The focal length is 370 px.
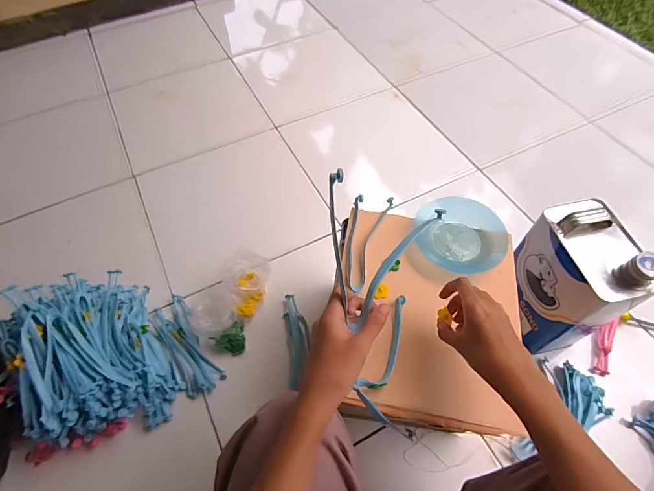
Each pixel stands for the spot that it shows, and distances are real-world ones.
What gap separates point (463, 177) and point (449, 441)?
0.596 metres

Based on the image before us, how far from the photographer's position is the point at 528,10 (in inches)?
50.47

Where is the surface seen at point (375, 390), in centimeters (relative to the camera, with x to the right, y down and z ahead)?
(5.6, 16.6, 42.7)

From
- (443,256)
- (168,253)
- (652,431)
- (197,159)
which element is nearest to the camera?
(443,256)

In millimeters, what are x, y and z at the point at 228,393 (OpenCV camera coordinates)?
(-179, 267, 675)

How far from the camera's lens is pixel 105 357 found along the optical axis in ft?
1.947

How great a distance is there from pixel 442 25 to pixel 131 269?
4.127 ft

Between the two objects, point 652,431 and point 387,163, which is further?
point 387,163

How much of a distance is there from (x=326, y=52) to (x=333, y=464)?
1245 millimetres

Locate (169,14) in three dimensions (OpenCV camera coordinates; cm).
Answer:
(-57.2, -83.7, 135.4)

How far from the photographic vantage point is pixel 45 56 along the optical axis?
1.191 metres

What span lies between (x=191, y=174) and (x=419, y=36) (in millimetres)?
919

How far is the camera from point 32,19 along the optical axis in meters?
1.188

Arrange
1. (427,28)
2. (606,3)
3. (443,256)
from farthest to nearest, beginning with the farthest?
1. (606,3)
2. (427,28)
3. (443,256)

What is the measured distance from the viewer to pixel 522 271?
0.652m

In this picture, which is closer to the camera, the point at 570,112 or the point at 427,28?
the point at 570,112

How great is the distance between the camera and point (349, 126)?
3.536ft

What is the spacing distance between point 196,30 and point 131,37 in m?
0.234

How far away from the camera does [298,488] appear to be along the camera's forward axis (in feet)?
1.001

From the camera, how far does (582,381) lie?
64.1 cm

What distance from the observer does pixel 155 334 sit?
2.315 feet

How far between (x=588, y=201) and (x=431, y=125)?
0.528 meters
